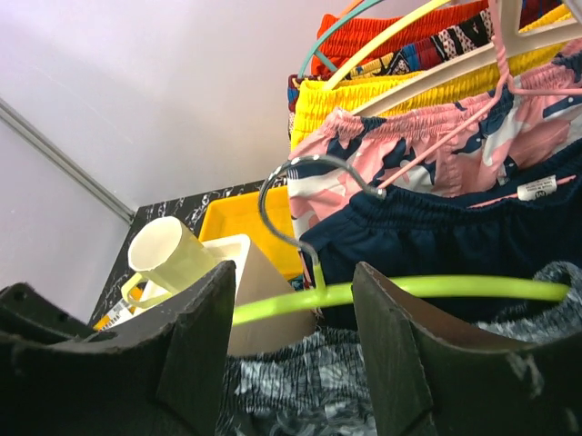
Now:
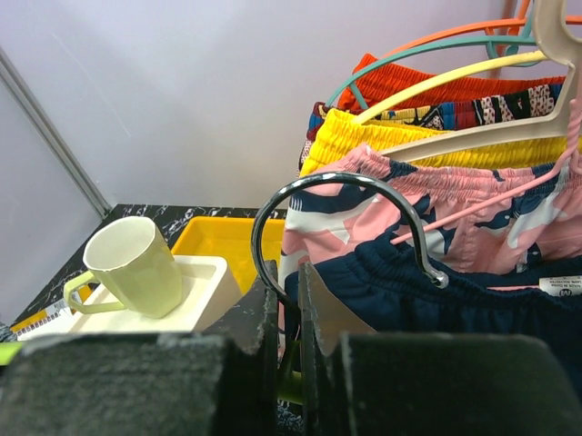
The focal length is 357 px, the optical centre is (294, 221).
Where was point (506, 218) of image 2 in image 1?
[478, 140]
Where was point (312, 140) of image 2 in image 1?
[293, 112]
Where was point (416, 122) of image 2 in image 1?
[383, 71]
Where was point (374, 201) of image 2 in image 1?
[357, 155]
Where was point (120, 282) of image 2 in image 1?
[165, 275]
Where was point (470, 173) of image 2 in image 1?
[435, 110]
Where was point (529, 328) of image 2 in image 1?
[516, 231]
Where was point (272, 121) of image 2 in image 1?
[258, 94]
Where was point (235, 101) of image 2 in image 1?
[218, 84]
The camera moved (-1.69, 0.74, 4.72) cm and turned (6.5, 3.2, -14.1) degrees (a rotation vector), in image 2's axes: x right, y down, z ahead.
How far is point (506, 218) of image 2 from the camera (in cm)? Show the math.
In image 1: (478, 140)
Lens distortion: small
Without the rotation = (478, 140) rotated by (-6.5, -3.2, 14.1) degrees = (460, 226)
Disparity in x = 460 − 506 = -46 px
Pixels from centre = 460 − 294 = 166 px
Depth = (focal length × move right − pixels from centre × move ahead) ÷ disparity = (357 × (-1.69) − 166 × 4.72) ÷ (-46) = (-603.33 − 783.52) ÷ (-46) = -1386.85 ÷ (-46) = 30.1 cm
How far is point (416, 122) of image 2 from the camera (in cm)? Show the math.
In image 1: (383, 71)
Lens distortion: small
Without the rotation = (383, 71) rotated by (-6.5, -3.2, 14.1) degrees = (387, 140)
Disparity in x = 387 − 416 = -29 px
Pixels from centre = 387 − 294 = 93 px
Depth = (focal length × move right − pixels from centre × move ahead) ÷ disparity = (357 × (-1.69) − 93 × 4.72) ÷ (-29) = (-603.33 − 438.96) ÷ (-29) = -1042.29 ÷ (-29) = 35.9 cm
